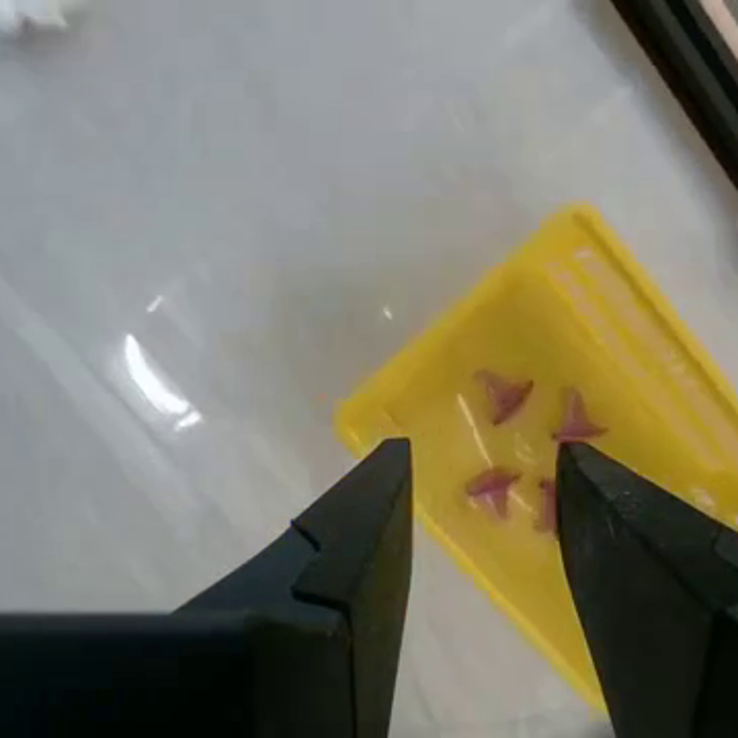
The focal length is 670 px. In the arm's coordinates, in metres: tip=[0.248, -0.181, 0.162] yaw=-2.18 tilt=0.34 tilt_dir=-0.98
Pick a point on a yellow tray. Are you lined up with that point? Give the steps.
Yellow tray: at (566, 324)
Going straight down, the gripper lands at: (409, 398)
Offset right in the image ≈ 0.065 m
Offset up in the image ≈ 0.029 m
Image right, in the arm's axes = (cos(yaw), sin(yaw)) = (cos(-2.18), sin(-2.18)) = (-0.572, -0.820)
Image up, in the arm's axes = (-sin(yaw), cos(yaw)) = (0.820, -0.572)
Move = offset right × image right + offset up × image up = 0.065 × (-0.572, -0.820) + 0.029 × (0.820, -0.572) = (-0.013, -0.070) m
New position = tip + move = (0.248, -0.181) + (-0.013, -0.070) = (0.235, -0.251) m
Length of the move = √((-0.013)² + (-0.070)²) = 0.071 m
Lined up (within 0.02 m)? 0.071 ≥ 0.02, so no
